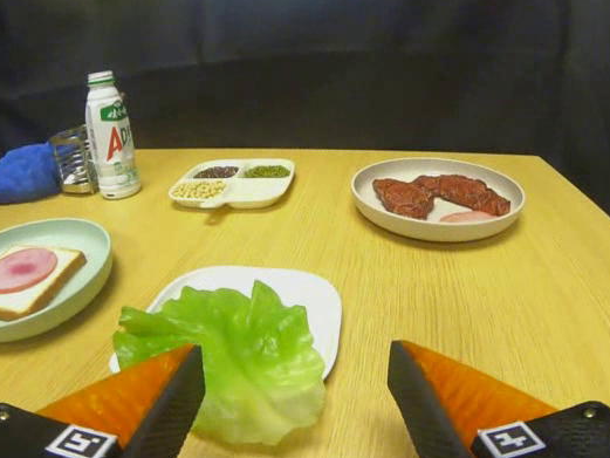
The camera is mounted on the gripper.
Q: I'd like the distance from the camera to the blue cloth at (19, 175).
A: The camera is 0.492 m from the blue cloth at (19, 175).
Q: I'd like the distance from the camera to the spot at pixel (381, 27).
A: The camera is 0.541 m from the spot at pixel (381, 27).
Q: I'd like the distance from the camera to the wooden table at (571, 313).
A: The camera is 0.238 m from the wooden table at (571, 313).
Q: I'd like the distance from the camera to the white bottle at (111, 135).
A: The camera is 0.475 m from the white bottle at (111, 135).
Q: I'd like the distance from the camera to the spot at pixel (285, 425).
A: The camera is 0.157 m from the spot at pixel (285, 425).
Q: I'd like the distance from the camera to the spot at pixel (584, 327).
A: The camera is 0.220 m from the spot at pixel (584, 327).
